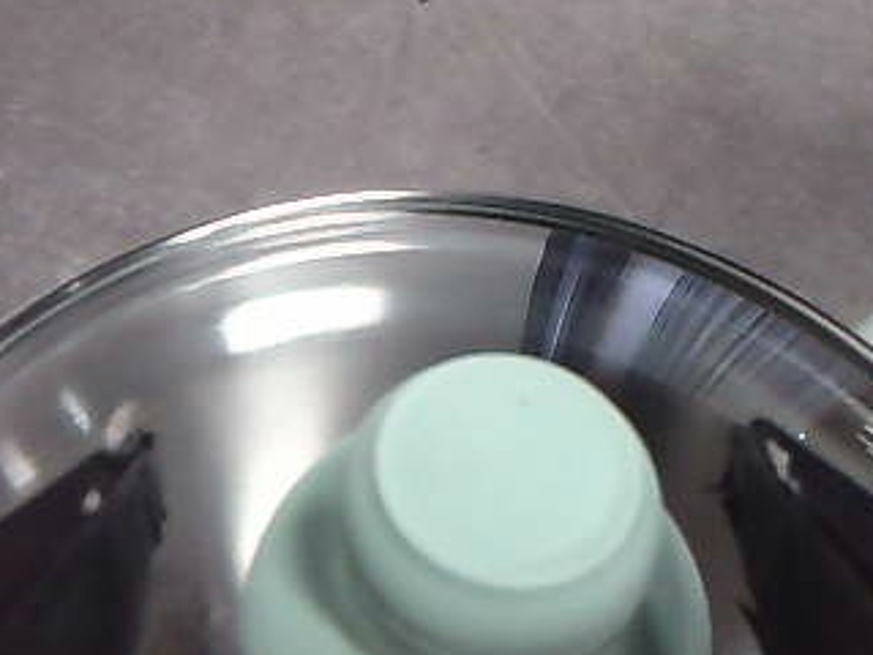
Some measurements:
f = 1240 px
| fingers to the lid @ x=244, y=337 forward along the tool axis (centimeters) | 6.2 |
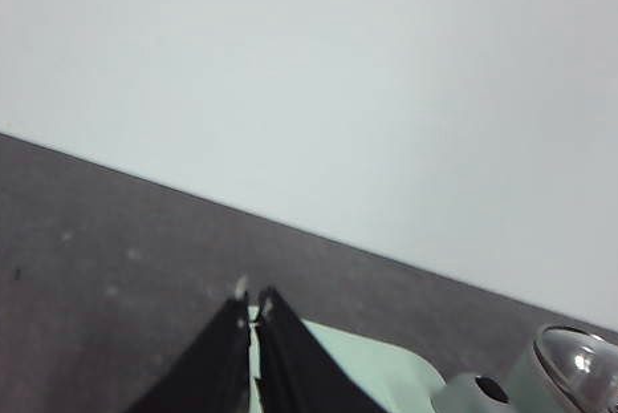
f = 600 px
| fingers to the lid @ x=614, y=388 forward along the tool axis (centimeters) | 22.2 |
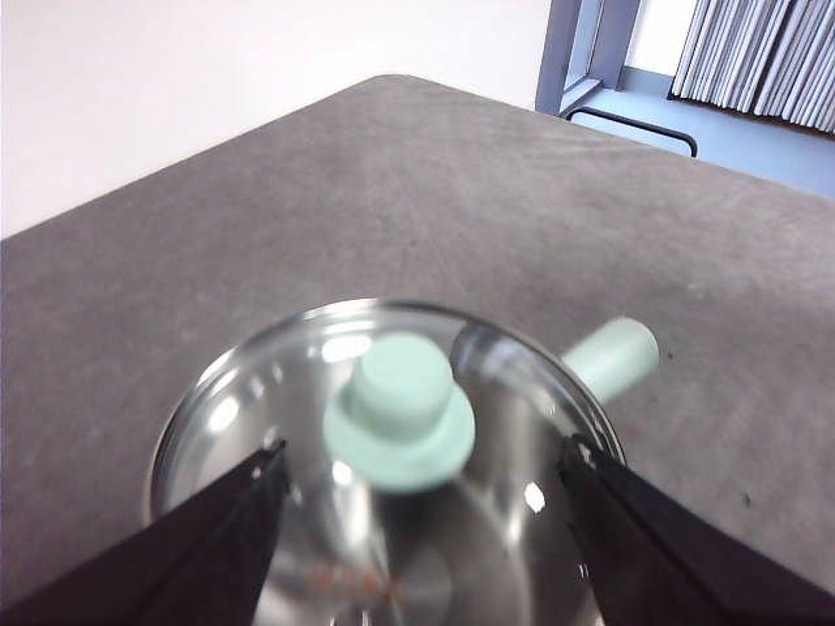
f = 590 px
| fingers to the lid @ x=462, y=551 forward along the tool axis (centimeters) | 7.8 |
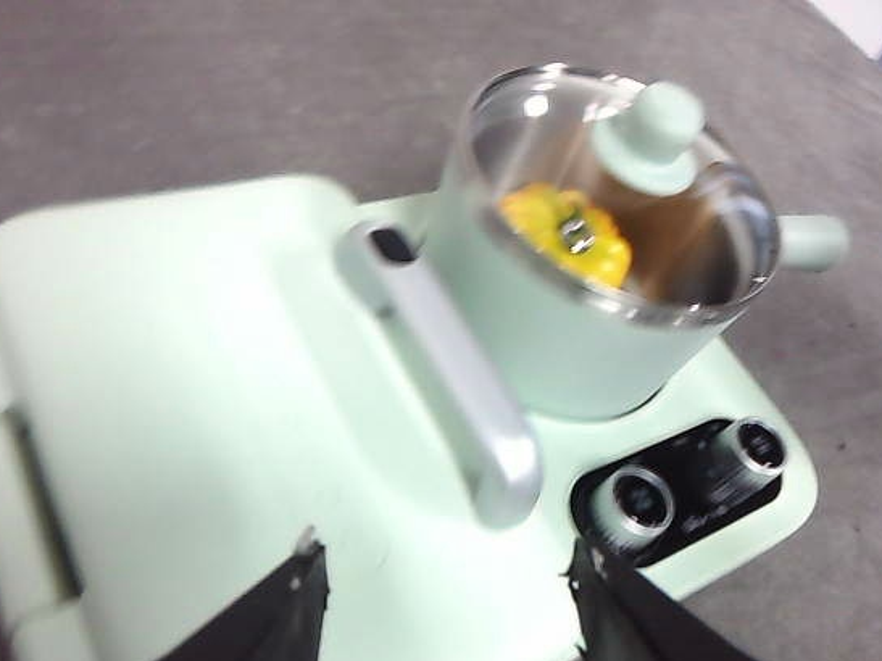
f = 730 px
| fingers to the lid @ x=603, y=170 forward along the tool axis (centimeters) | 23.6 |
